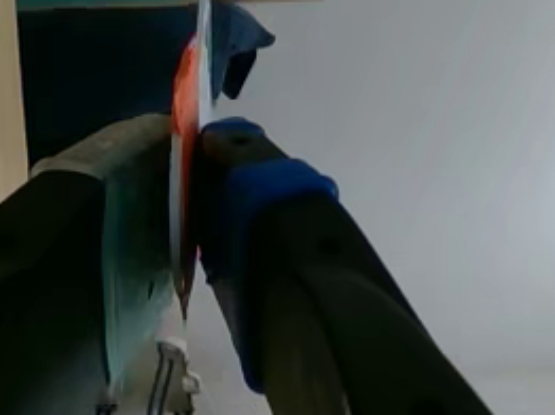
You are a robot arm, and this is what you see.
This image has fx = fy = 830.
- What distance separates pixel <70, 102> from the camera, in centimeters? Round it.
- approx. 56 cm
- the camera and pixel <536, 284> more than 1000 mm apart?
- yes
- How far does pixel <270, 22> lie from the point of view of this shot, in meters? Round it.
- approx. 1.28 m
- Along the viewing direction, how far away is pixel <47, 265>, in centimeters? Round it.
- approx. 9 cm
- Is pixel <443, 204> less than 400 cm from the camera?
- yes
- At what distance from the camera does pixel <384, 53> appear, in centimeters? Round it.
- approx. 133 cm
